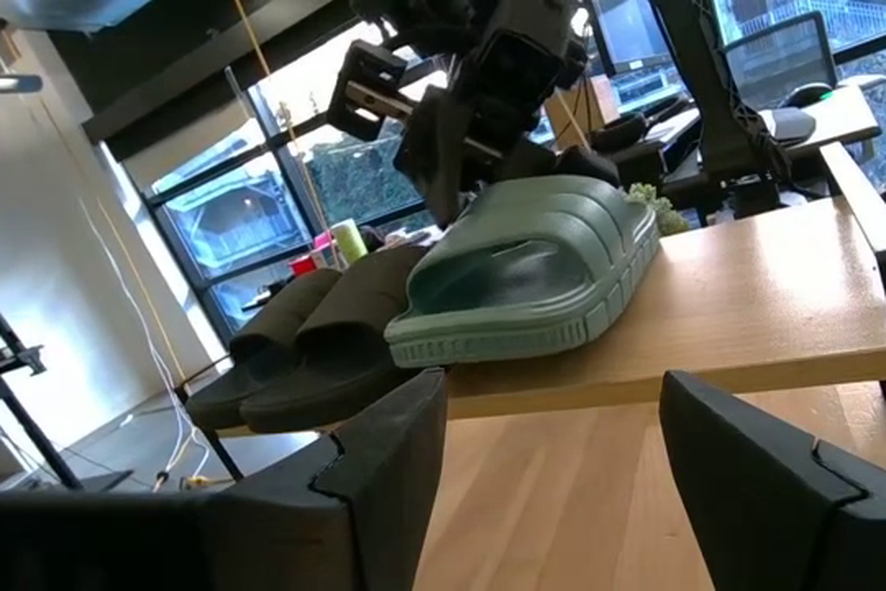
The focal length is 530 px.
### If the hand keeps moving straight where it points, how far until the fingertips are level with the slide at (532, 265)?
about 5.6 in

